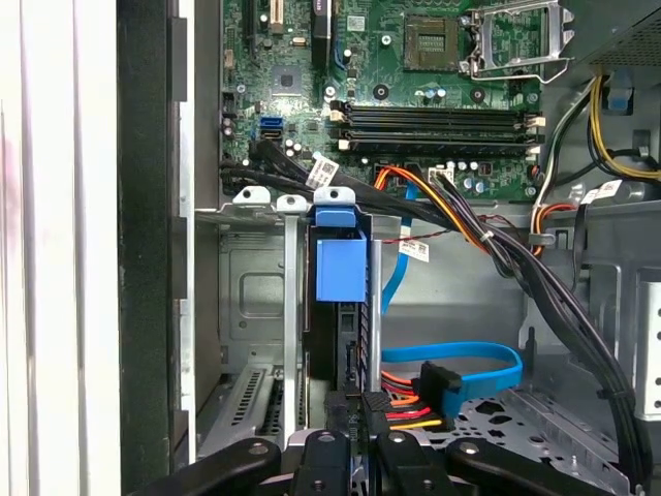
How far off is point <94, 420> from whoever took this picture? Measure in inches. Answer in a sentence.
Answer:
From the viewpoint of this photo, point <94, 420> is 12.9 in away.
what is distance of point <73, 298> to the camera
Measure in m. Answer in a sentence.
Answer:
Point <73, 298> appears at a camera distance of 0.322 m.
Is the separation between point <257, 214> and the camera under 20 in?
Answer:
Yes
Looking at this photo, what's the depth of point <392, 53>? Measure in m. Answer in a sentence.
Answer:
The estimated depth of point <392, 53> from the camera is 0.312 m.
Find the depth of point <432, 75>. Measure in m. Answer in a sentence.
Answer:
Along the camera's viewing axis, point <432, 75> is 0.313 m out.
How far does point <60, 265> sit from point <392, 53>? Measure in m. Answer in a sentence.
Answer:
Point <392, 53> and point <60, 265> are 0.309 m apart.
